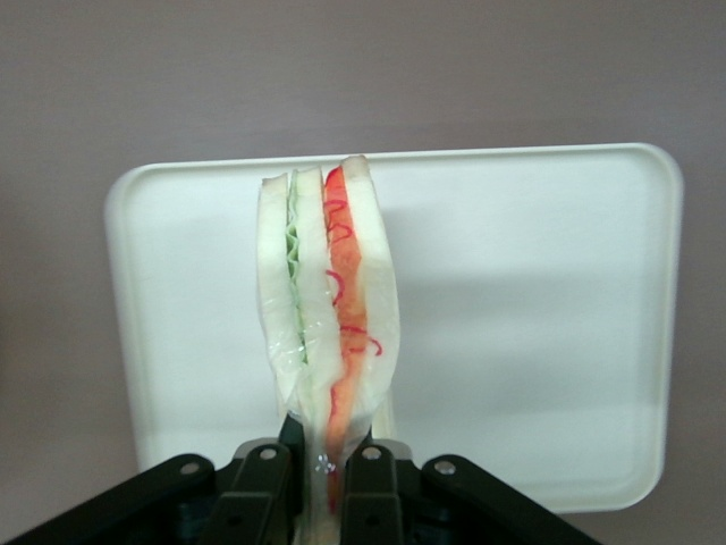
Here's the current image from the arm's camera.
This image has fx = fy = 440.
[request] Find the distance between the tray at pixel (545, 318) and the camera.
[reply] Estimated at 12.3 in.
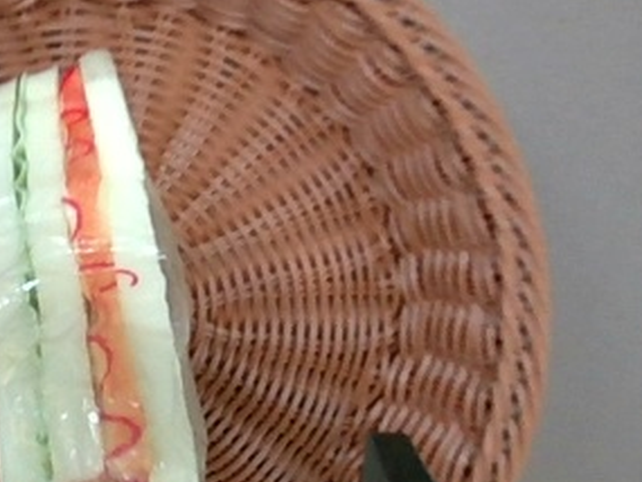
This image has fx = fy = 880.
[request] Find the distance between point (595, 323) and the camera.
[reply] Estimated at 14.5 in.
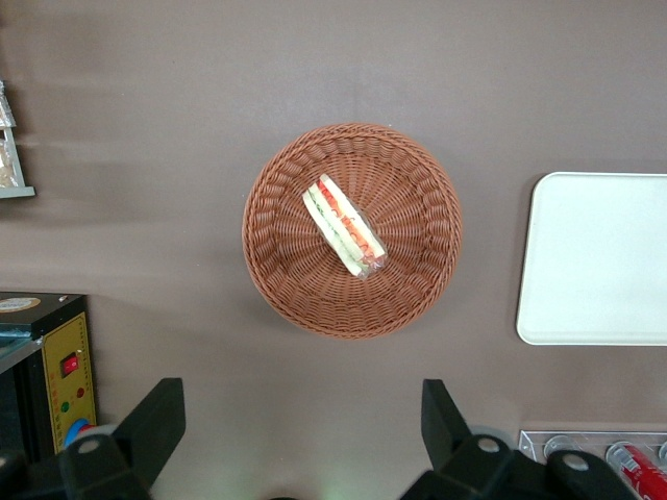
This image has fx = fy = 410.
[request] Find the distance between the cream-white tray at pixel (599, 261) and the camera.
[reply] Estimated at 23.9 in.
